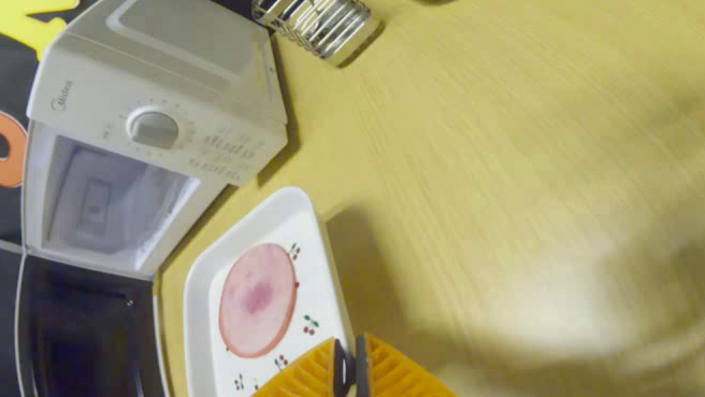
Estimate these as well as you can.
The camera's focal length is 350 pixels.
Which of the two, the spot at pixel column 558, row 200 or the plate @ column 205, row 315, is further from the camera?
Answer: the plate @ column 205, row 315
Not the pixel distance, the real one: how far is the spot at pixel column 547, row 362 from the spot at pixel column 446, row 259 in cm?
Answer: around 8.9 cm
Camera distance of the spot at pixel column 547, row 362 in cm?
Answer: around 13.2 cm
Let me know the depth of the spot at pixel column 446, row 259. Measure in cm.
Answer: around 19.1 cm
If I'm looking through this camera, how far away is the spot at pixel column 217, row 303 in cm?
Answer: around 24.9 cm
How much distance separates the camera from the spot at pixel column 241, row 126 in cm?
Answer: around 28.2 cm
